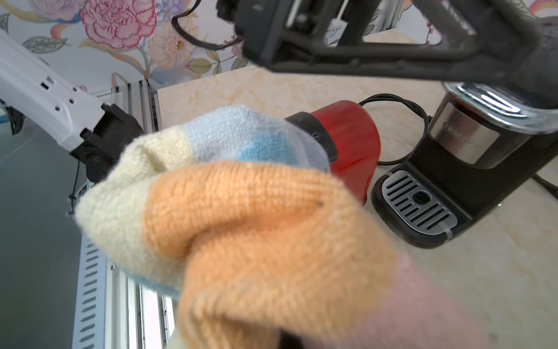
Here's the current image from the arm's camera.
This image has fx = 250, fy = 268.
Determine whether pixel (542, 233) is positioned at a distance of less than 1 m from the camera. Yes
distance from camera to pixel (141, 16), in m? 0.519 m
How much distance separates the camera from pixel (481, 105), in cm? 23.9 cm
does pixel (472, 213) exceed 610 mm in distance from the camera No
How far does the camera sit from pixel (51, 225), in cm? 38.6 cm
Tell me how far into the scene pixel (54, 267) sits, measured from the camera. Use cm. 35.2 cm
